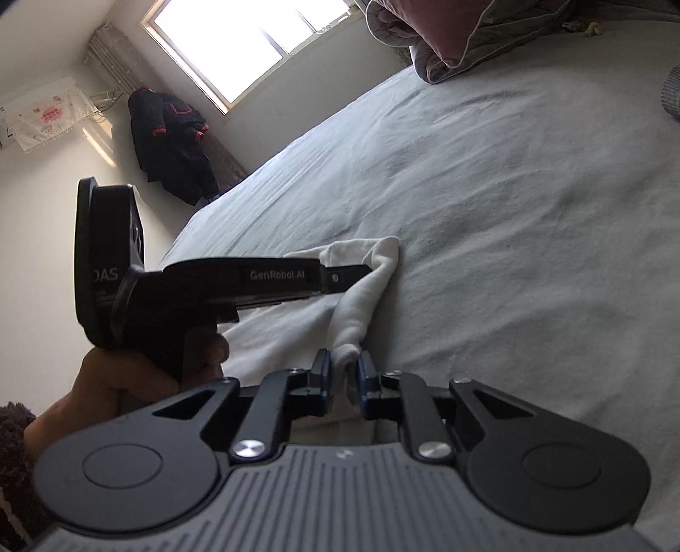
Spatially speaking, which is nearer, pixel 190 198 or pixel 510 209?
pixel 510 209

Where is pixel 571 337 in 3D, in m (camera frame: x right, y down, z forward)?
(0.100, 0.024, 0.110)

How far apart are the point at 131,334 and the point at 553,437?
0.18 meters

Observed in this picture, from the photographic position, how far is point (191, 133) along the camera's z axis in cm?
203.9

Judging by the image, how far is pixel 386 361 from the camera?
172mm

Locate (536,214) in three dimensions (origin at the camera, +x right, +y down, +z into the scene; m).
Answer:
(0.121, -0.043, 0.169)

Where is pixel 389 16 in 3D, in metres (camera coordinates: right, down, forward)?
(0.103, -0.585, 0.508)

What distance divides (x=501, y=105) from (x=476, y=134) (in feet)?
0.23

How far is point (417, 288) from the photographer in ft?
0.65

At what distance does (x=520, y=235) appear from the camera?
0.551 feet

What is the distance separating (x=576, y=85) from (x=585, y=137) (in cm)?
12.1

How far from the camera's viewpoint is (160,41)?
5.740 feet

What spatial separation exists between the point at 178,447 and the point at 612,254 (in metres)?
0.19

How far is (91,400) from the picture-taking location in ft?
0.42

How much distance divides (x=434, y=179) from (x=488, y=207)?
87 mm

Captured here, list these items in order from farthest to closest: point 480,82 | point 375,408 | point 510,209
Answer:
point 480,82 > point 510,209 > point 375,408

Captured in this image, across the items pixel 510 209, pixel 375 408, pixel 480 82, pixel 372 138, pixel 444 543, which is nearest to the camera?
pixel 444 543

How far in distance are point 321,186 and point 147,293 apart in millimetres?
404

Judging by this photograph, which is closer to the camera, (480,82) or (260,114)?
(480,82)

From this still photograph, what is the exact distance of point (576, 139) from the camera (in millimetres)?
177

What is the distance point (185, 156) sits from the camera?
204.1cm

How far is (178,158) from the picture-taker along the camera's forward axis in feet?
6.67
